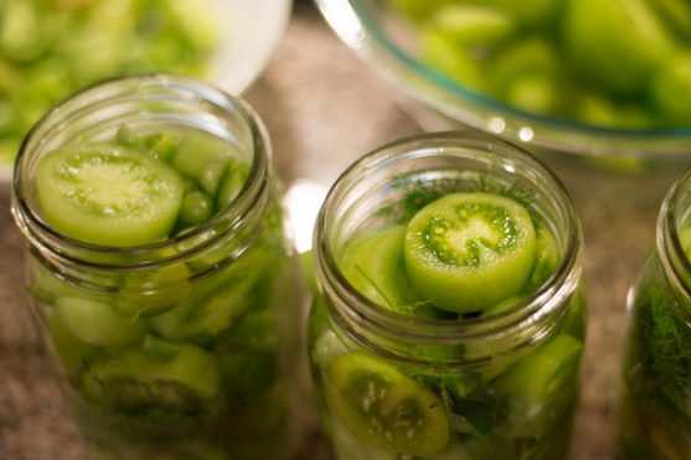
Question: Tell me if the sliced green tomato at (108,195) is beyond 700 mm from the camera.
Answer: No.

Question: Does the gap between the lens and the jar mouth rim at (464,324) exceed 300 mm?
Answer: Yes.

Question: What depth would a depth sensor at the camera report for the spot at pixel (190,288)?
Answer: Depth: 529 mm.

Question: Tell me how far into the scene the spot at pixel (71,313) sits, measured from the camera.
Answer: The spot at pixel (71,313) sits about 532 mm away.

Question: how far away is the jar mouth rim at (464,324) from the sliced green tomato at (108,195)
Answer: Estimated: 134 mm.

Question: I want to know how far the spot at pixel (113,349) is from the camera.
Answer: Estimated at 536 mm.

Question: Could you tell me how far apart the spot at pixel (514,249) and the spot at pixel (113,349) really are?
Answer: approx 141 mm

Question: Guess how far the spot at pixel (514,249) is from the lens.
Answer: About 506 mm.

